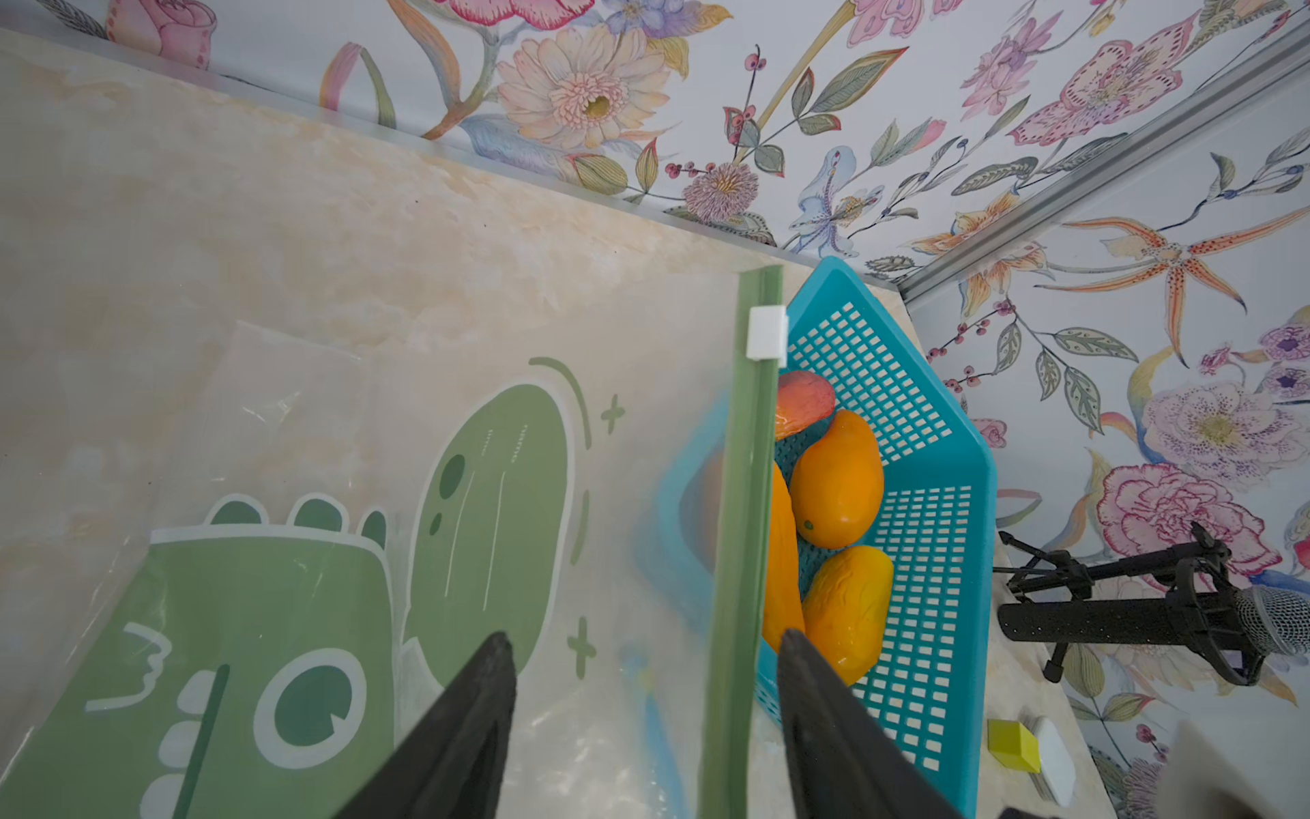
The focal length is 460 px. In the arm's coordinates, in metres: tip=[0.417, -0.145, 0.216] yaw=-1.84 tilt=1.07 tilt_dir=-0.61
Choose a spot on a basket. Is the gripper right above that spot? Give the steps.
Basket: at (935, 527)
Spot straight below the gripper: (649, 659)
Gap right in the picture ≈ 0.400 m
Gap up in the picture ≈ 0.107 m
Picture right, in the arm's axes = (cos(yaw), sin(yaw)) = (cos(-1.84), sin(-1.84)) = (-0.266, -0.964)
Picture up, in the arm's axes = (-sin(yaw), cos(yaw)) = (0.964, -0.266)
Move = gap right · picture right + gap up · picture up = 0.400 · (-0.266, -0.964) + 0.107 · (0.964, -0.266) = (-0.003, -0.414) m
Goal = tip + move = (0.417, -0.145) + (-0.003, -0.414) = (0.414, -0.559) m
Distance to move = √((-0.003)² + (-0.414)²) = 0.414 m
Lined up (within 0.02 m)? 0.414 ≥ 0.02, so no
